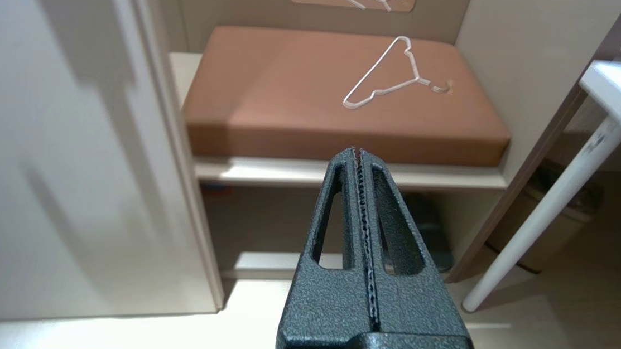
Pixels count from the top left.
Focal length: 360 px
Input: Tell me if the spot at pixel (616, 9) is nearer to the camera than 30 centimetres. Yes or no?
Output: no
Input: Depth reading at the spot at pixel (97, 338), in cm? Leave out the unit.
Output: 89.4
Input: In the actual world, the spot at pixel (11, 320) is how far from the spot at pixel (97, 338), in cm? Leave out the unit.
Output: 22.3
Input: Any idea how far the spot at pixel (218, 315) is from the spot at pixel (217, 6), in cm? Leave out the unit.
Output: 83.2
Input: Range to the spot at pixel (363, 64), in cm? Leave out the unit.
Output: 89.4
Input: Where along the depth axis is the spot at pixel (217, 6), counting from the camera, in cm? Leave out the unit.
Output: 98.2
Input: Looking at this photo, what's the depth of the spot at pixel (218, 315), in cm? Leave out the unit.
Output: 95.4
